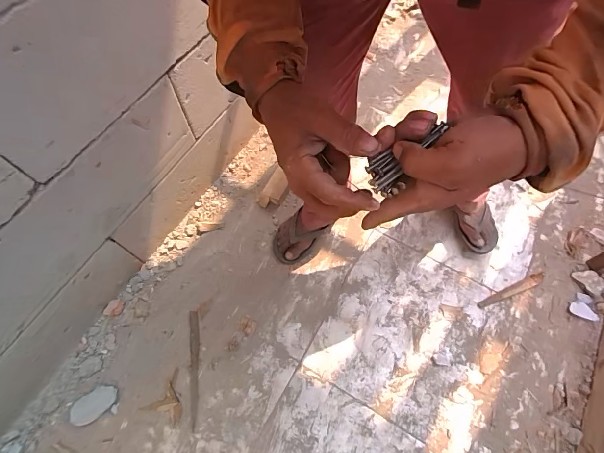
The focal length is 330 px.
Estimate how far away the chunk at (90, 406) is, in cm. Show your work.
Endpoints: (70, 422), (116, 387)
True size ≈ 13.1 cm
Size in the image = √((116 - 70)² + (422 - 387)²) = 58 px
Depth = focal length × true size / size in the image = 330 × 13.1 / 58 = 74.5 cm
